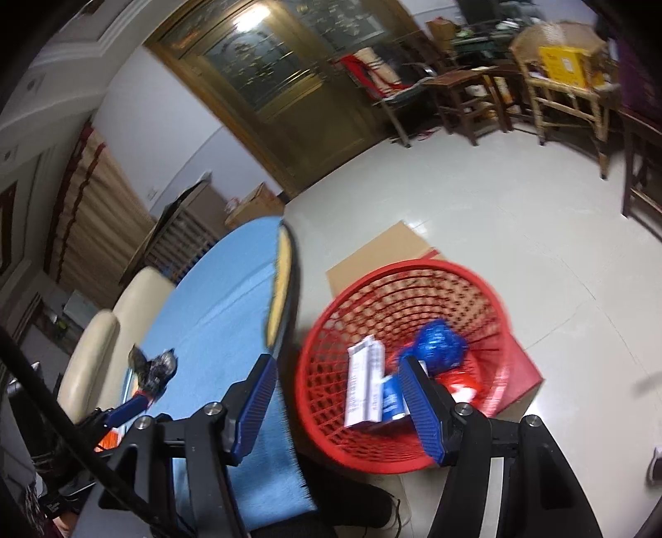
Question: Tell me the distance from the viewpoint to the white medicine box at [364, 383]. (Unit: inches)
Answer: About 11.6 inches.

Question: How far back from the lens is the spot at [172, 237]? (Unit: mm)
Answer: About 1995 millimeters.

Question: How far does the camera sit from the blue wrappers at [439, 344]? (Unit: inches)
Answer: About 11.9 inches.

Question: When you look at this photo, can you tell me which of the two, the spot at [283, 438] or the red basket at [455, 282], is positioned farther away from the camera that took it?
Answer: The red basket at [455, 282].

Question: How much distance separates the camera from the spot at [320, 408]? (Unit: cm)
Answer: About 28.0 centimeters.

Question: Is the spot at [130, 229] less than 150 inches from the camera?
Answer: Yes.

